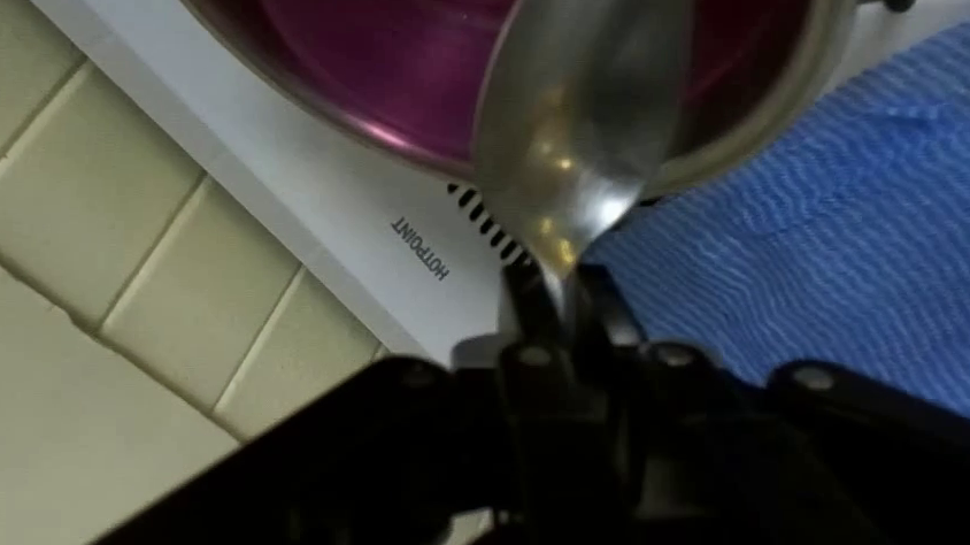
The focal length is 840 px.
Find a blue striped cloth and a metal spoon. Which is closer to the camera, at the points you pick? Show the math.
Blue striped cloth: at (900, 251), depth ~ 32.9 cm
Metal spoon: at (589, 64), depth ~ 14.9 cm
Comparison: 14.9 < 32.9
Closer to the camera: metal spoon
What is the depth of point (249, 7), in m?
0.246
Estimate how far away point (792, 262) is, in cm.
35.8
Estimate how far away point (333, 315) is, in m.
0.486
